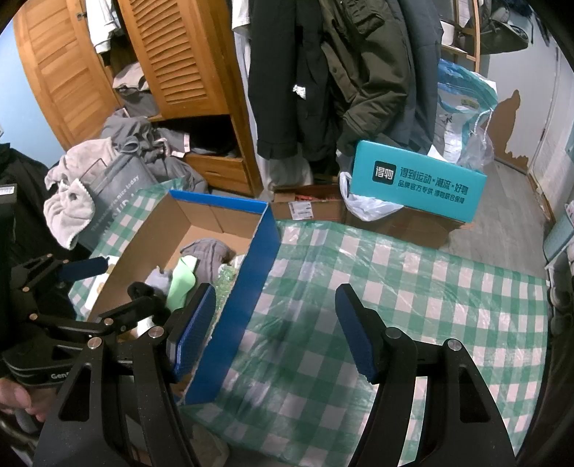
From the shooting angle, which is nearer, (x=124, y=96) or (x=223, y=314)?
(x=223, y=314)

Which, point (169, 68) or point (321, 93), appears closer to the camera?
point (321, 93)

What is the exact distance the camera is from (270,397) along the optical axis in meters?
0.255

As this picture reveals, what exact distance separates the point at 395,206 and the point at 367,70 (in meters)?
0.326

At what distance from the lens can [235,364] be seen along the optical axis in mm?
297

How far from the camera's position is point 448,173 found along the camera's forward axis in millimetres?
409

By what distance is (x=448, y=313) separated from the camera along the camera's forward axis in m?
0.300

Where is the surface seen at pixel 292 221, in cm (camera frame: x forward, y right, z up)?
(43.8, 1.0, 2.2)

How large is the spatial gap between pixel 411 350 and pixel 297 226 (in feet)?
1.209

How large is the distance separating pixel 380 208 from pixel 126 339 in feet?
2.063

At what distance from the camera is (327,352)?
296 millimetres

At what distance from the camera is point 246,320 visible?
327 mm

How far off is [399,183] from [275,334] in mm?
418

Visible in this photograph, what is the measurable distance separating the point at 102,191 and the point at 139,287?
42.0cm

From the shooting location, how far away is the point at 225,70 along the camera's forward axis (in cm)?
57.2

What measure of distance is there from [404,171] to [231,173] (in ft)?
2.312

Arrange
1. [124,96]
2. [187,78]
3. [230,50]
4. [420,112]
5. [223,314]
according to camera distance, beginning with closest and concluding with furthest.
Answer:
[223,314] < [420,112] < [230,50] < [187,78] < [124,96]

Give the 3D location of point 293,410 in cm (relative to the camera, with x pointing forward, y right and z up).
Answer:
(24.4, 1.2, -24.6)

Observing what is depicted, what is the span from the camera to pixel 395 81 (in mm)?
333

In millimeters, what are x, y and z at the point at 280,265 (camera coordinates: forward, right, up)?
(395, -10, -56)

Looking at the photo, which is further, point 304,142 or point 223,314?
point 304,142

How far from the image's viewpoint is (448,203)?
0.446 meters

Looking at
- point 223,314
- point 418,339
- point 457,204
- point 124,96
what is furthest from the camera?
point 124,96
